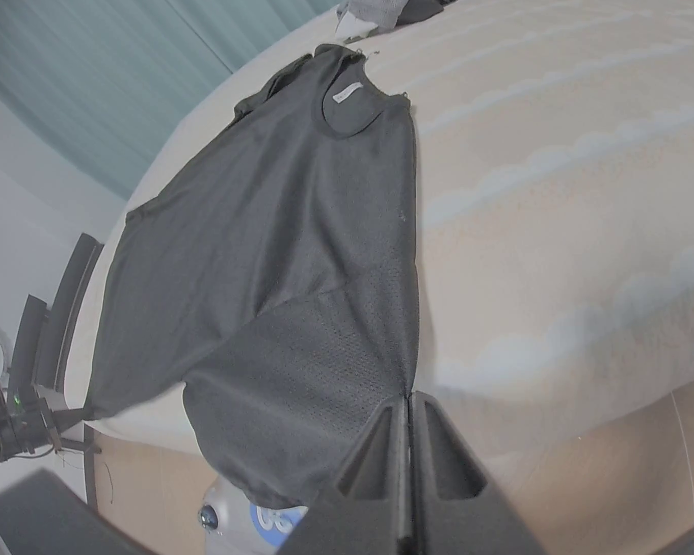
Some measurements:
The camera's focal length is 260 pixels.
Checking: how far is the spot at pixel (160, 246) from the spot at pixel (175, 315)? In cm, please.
Approximately 15 cm
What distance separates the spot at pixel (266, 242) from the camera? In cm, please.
Approximately 17 cm
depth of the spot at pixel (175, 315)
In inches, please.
Approximately 9 in
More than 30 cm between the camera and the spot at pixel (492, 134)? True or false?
False
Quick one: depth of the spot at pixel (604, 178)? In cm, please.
Approximately 8 cm
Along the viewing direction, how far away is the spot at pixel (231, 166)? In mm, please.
Approximately 281 mm
